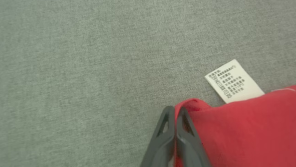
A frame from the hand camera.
Question: Would you say the white care label near (233, 81) lies more than 5 centimeters from where the camera is?
Answer: yes

Question: Find the distance between the white care label near (233, 81) and the spot at pixel (94, 35).
Answer: 10.7 centimeters

Question: Depth check: which is nearer the camera, the spot at pixel (85, 107) or the spot at pixel (94, 35)?
Answer: the spot at pixel (85, 107)

Question: The spot at pixel (255, 76) and the spot at pixel (223, 12): which one is nearer to the camera?
Answer: the spot at pixel (255, 76)

